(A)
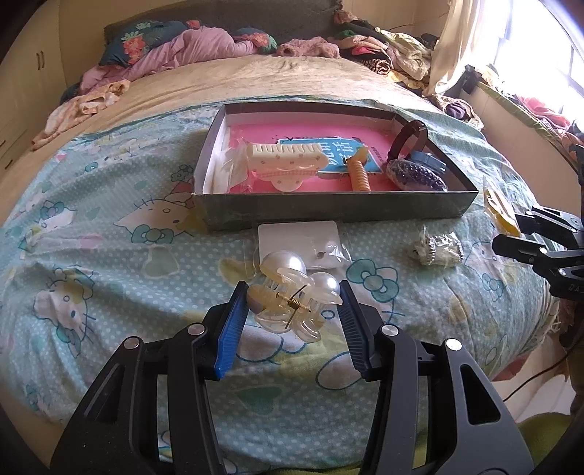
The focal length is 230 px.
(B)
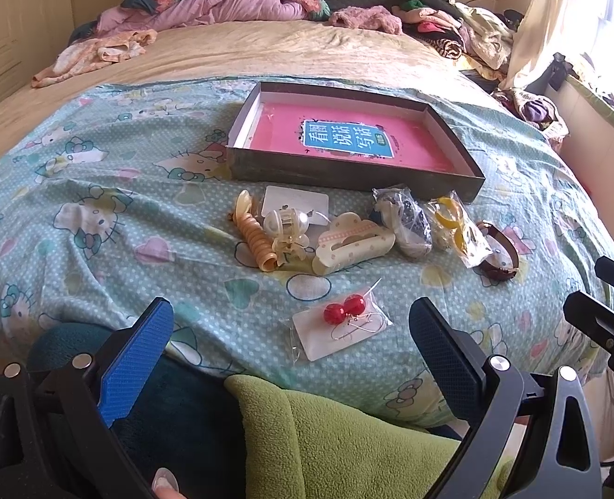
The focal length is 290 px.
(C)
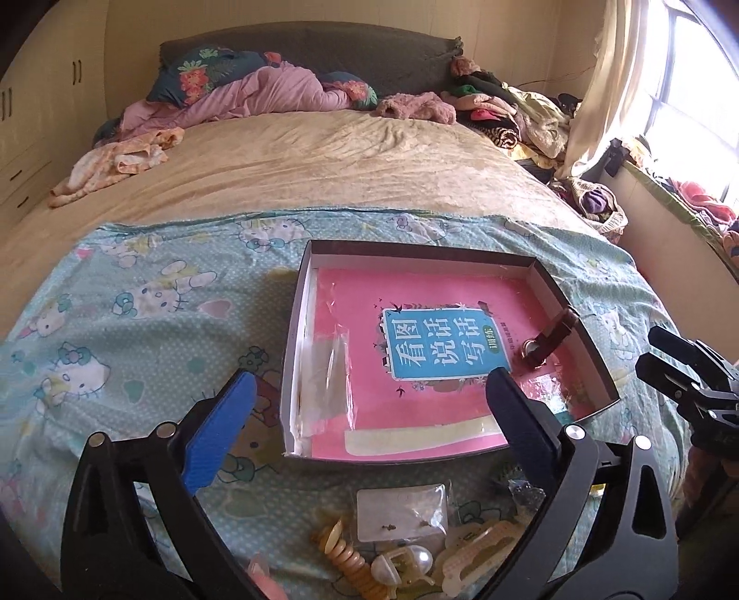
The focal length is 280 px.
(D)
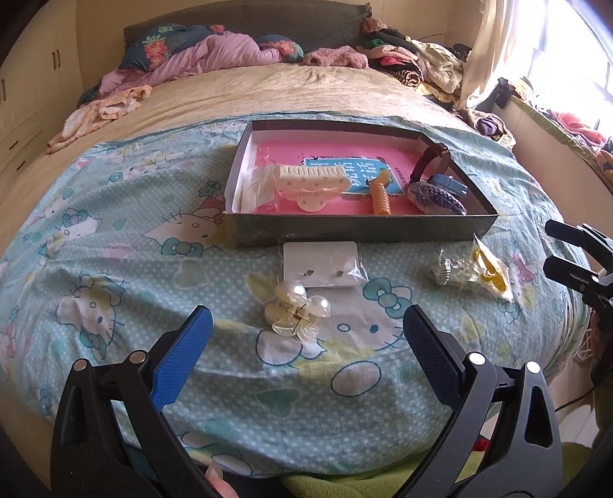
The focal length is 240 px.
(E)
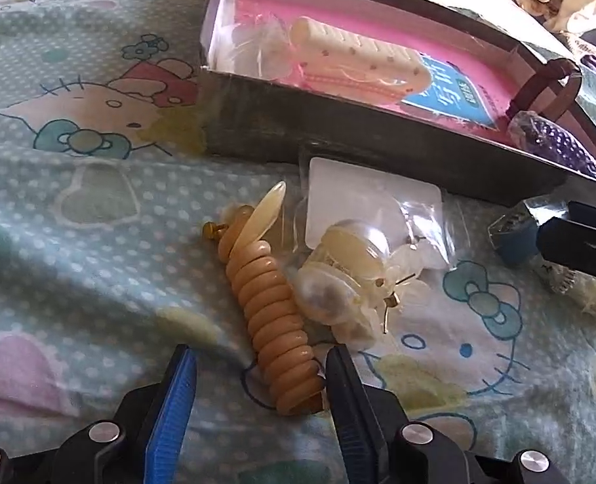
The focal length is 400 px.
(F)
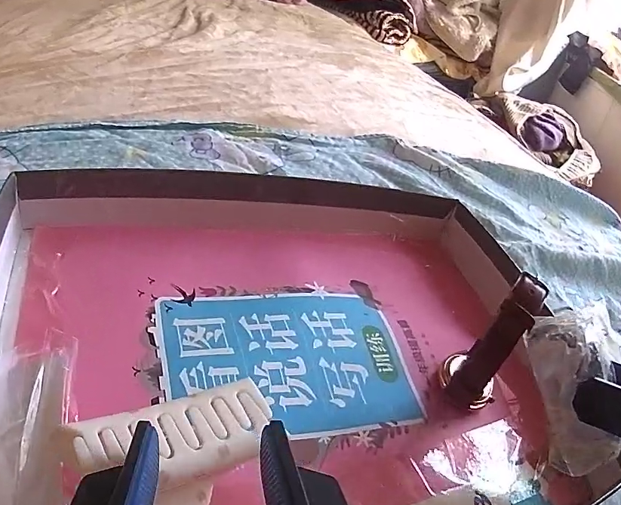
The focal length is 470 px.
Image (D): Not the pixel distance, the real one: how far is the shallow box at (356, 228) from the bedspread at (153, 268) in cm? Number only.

18.5

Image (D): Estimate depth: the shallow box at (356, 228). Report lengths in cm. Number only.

20.1

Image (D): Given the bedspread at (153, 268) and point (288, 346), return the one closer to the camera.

point (288, 346)

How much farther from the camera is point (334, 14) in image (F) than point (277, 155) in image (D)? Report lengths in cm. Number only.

117.6

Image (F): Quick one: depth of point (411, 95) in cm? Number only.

76.4

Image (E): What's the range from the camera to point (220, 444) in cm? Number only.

10.7

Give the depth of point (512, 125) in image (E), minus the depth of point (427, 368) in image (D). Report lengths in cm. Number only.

15.7

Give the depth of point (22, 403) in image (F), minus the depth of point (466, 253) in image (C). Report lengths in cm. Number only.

-19.7

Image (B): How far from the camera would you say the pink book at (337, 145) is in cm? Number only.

35.7

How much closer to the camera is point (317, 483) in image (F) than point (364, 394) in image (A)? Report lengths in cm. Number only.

2.8

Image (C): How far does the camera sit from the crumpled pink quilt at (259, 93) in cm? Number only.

101.0

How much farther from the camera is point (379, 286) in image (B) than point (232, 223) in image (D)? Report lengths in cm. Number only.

6.0

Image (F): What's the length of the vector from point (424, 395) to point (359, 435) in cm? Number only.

4.8

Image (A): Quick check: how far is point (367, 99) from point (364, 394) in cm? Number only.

57.4

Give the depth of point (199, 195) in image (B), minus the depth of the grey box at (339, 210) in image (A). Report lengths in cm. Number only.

9.5

